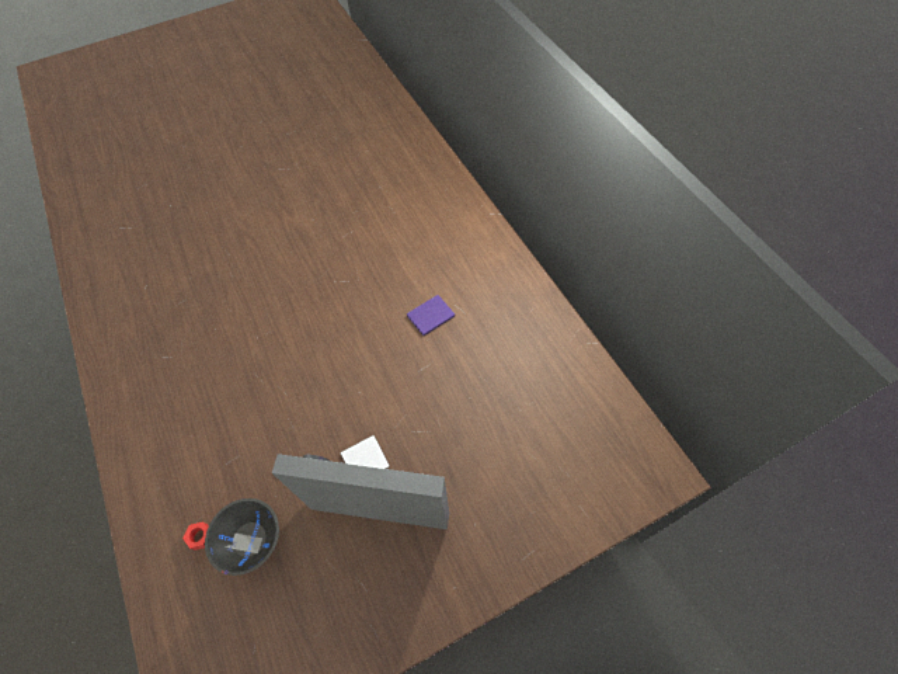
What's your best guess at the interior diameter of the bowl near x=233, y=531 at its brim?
about 9.3 centimetres
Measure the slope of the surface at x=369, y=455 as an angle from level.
about 0 degrees
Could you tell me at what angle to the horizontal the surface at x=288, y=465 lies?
about 0 degrees
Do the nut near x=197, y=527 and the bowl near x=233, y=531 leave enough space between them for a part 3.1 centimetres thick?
no
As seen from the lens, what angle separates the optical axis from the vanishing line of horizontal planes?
about 60 degrees
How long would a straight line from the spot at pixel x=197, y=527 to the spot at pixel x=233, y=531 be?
about 5.1 centimetres
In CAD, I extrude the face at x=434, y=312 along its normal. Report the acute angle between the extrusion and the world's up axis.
about 0 degrees
